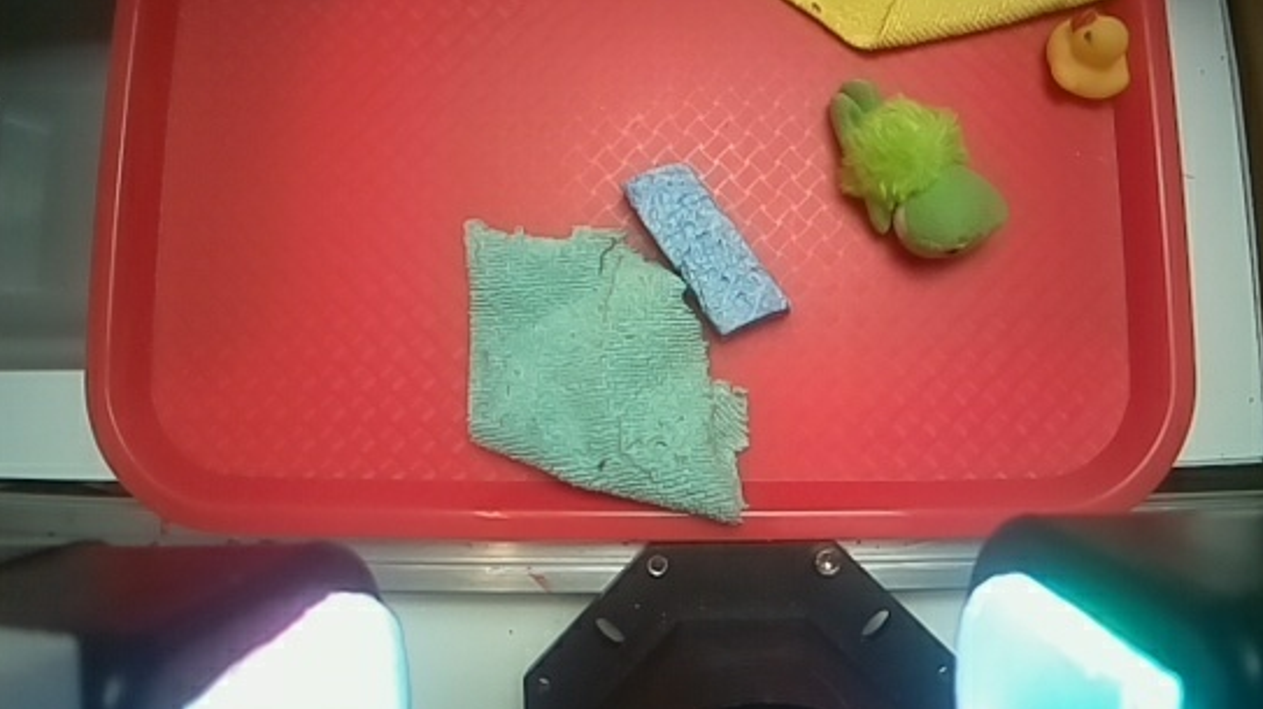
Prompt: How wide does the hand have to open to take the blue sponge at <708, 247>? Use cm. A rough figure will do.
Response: 3

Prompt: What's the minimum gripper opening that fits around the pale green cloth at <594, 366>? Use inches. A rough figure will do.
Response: 4

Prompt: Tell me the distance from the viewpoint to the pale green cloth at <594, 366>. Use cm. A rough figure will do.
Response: 29

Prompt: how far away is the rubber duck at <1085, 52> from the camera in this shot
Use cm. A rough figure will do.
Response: 30

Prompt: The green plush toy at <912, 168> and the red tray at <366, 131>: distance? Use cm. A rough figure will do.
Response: 22

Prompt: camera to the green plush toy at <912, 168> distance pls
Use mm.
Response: 286

